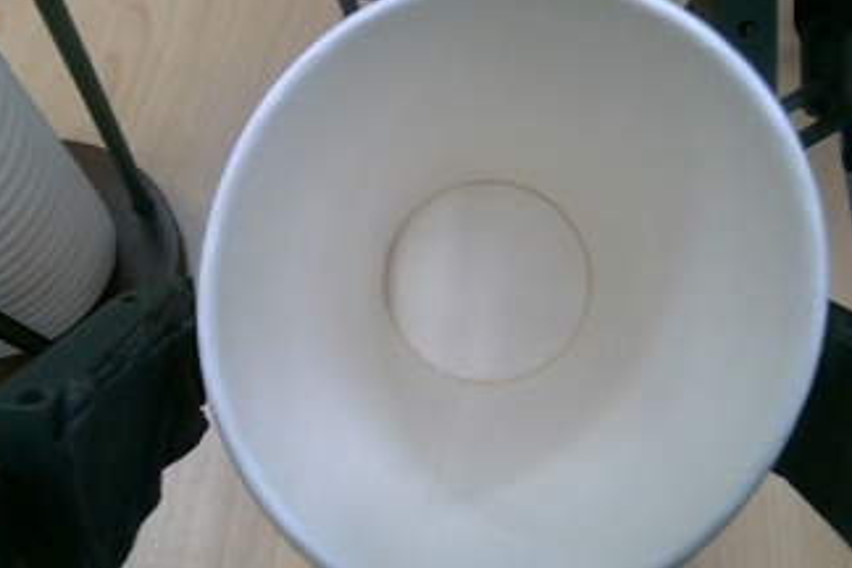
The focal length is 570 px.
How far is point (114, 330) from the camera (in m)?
0.073
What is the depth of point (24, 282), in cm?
16.4
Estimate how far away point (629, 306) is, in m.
0.091
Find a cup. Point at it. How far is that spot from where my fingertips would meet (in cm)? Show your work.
Where the fingertips would meet: at (451, 327), depth ≈ 11.2 cm
Cup: at (500, 282), depth ≈ 10.7 cm
Forward = object depth - fingertip depth = 10.7 - 11.2 = -0.5 cm
Right of the fingertips ≈ 0.9 cm
Down from the fingertips ≈ -0.9 cm
Distance = sqrt(forward^2 + right^2 + down^2) = sqrt((-0.5)^2 + 0.9^2 + (-0.9)^2) = 1.4 cm
